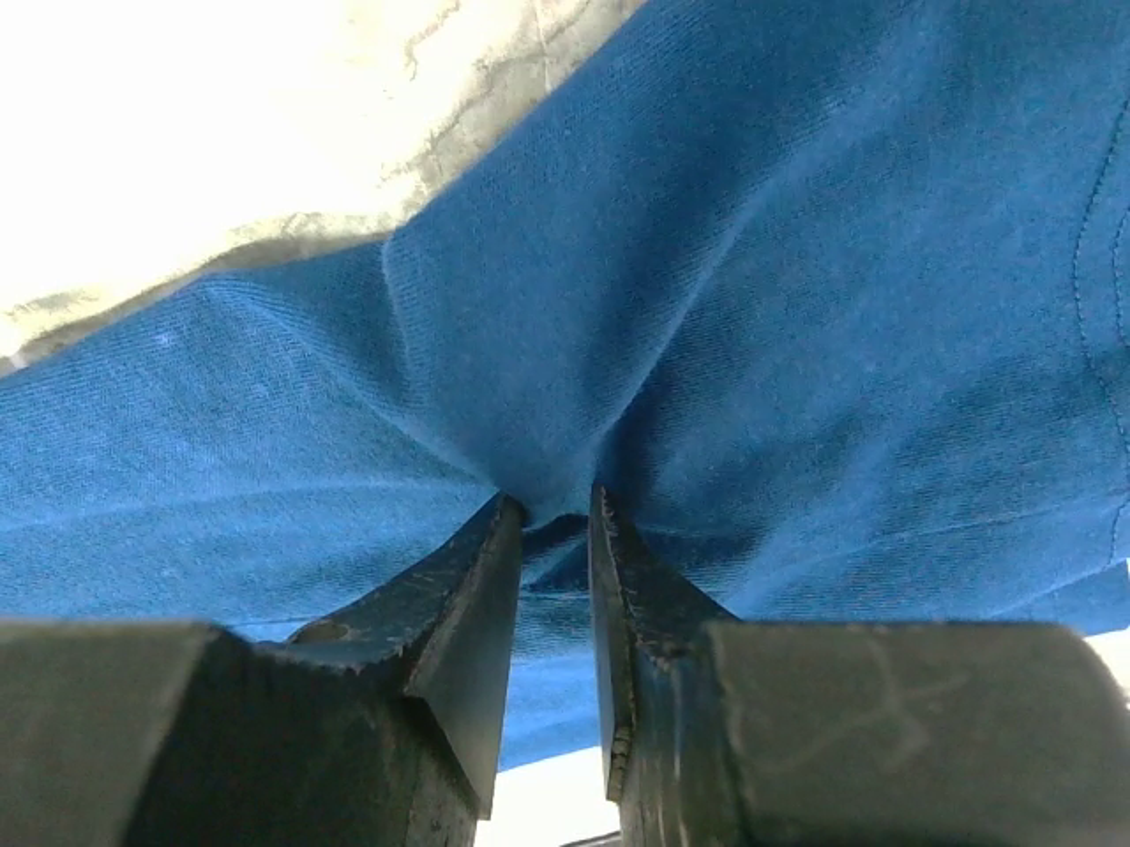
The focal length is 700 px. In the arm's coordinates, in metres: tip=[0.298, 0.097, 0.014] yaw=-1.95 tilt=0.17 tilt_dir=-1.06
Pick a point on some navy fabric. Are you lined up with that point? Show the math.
Navy fabric: at (783, 283)
Where the gripper would land: (554, 505)
Offset right in the image: about 0.044 m
Offset up in the image: about 0.047 m
Image right, in the arm's axes = (cos(yaw), sin(yaw)) = (cos(-1.95), sin(-1.95)) = (-0.370, -0.929)
Image up, in the arm's axes = (-sin(yaw), cos(yaw)) = (0.929, -0.370)
Move = offset right * image right + offset up * image up = 0.044 * (-0.370, -0.929) + 0.047 * (0.929, -0.370) = (0.027, -0.058) m
Target = tip + move = (0.298, 0.097) + (0.027, -0.058) = (0.325, 0.039) m
Distance to move = sqrt(0.027^2 + (-0.058)^2) = 0.064 m
Lined up (within 0.02 m)? 0.064 >= 0.02, so no
